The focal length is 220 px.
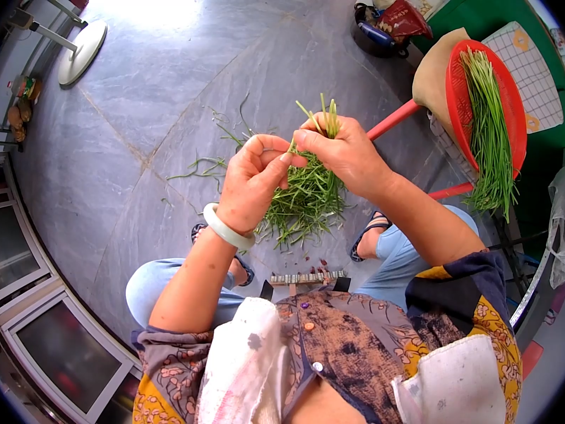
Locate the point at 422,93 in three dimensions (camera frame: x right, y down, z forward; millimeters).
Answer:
(316, -262, 356)

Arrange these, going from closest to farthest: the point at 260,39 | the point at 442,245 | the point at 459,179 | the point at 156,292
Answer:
the point at 442,245 < the point at 156,292 < the point at 260,39 < the point at 459,179

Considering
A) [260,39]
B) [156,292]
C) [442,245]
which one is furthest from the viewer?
[260,39]

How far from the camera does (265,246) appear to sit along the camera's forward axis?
729 mm

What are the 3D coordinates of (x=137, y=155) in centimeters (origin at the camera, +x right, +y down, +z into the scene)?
(-54.8, -21.1, 66.5)

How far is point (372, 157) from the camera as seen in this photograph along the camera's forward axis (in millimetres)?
219

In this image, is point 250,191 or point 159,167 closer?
point 250,191

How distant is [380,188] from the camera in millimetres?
230

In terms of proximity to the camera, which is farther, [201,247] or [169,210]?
[169,210]

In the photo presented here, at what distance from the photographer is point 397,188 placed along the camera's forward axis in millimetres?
224

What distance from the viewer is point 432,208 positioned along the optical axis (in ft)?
0.736

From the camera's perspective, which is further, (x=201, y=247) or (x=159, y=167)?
(x=159, y=167)

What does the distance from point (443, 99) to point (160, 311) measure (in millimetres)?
628

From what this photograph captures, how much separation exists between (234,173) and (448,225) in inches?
10.86

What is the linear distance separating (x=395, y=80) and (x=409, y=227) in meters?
0.695

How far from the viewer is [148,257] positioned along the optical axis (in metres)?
0.718

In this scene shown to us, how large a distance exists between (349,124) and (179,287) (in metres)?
0.283

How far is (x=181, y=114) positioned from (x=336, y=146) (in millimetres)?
649

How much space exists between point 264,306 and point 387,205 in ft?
0.605

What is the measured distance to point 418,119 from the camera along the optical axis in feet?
2.137

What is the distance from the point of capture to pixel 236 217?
0.776 feet

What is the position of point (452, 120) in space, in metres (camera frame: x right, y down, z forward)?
(0.342, -0.179, 0.303)

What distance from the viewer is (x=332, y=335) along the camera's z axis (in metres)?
0.216
